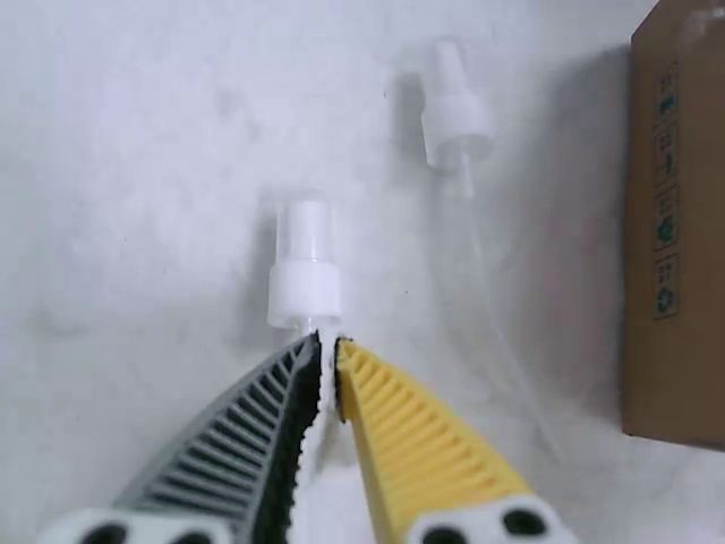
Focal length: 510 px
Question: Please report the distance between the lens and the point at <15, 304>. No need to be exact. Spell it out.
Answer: Sixteen centimetres.

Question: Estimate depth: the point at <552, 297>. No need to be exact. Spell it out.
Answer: Eighteen centimetres.

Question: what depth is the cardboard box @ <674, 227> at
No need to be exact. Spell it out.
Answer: Fifteen centimetres.

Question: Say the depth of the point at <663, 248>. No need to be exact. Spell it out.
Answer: Sixteen centimetres.

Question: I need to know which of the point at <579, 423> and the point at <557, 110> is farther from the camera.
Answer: The point at <557, 110>.

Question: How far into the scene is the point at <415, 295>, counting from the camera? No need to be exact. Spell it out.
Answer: Seventeen centimetres.

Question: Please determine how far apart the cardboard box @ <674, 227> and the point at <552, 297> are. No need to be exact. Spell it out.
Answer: Four centimetres.

